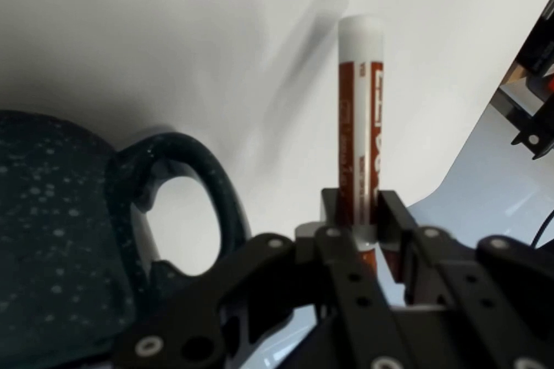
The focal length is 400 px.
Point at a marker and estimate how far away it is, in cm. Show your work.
Location: (360, 29)
Edge pixels: (338, 143), (380, 143)
Apparent size = 380 − 338 = 42 px
True size ≈ 1.6 cm
Depth = focal length × true size ÷ apparent size = 400 × 1.6 ÷ 42 = 15.2 cm
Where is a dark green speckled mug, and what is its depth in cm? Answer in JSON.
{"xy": [48, 277], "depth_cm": 10.0}
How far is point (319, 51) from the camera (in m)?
0.181
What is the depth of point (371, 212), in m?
0.161
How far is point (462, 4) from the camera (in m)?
0.205
